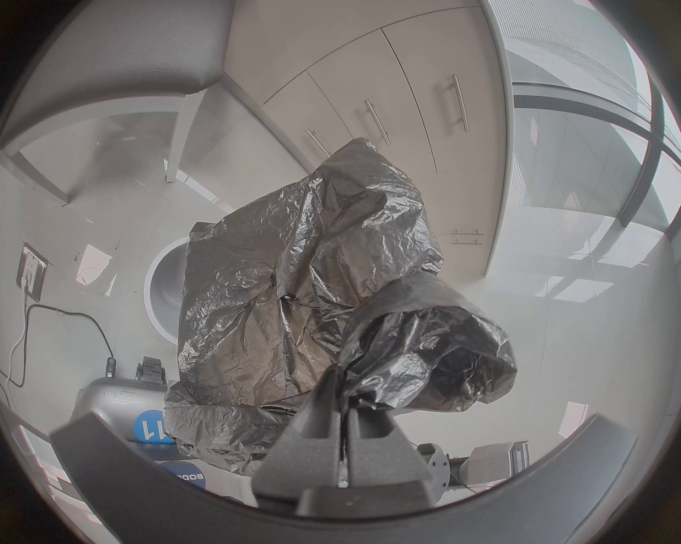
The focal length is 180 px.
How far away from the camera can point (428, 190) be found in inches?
23.35

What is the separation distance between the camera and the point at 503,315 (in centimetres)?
83.7

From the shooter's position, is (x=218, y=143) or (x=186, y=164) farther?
(x=218, y=143)

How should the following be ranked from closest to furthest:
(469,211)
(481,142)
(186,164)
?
(481,142)
(186,164)
(469,211)

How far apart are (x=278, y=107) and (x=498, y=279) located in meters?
1.395

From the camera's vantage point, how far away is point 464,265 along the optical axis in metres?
0.959

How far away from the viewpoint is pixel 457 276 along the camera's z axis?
43.23 inches

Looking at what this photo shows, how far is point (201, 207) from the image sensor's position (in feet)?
1.550

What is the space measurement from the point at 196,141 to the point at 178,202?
213mm

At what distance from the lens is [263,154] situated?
0.609m

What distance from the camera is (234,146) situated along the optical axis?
0.514 m

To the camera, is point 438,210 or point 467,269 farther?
point 467,269

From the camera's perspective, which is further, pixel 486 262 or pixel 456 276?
pixel 456 276

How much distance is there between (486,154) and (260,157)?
2.503ft

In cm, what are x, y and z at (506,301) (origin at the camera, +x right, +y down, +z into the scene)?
(99.3, 17.8, 85.3)

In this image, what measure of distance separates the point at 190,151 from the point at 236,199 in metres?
0.227

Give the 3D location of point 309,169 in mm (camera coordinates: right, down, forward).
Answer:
(-145, -479, 781)

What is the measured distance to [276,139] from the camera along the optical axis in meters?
0.640

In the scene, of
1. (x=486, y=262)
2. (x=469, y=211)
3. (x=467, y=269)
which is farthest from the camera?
(x=467, y=269)

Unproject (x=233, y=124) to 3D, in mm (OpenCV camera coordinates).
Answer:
(-384, -534, 489)

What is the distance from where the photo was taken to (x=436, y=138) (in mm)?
407

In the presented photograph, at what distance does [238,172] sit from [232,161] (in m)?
0.046

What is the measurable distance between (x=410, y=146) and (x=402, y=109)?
11.8 centimetres
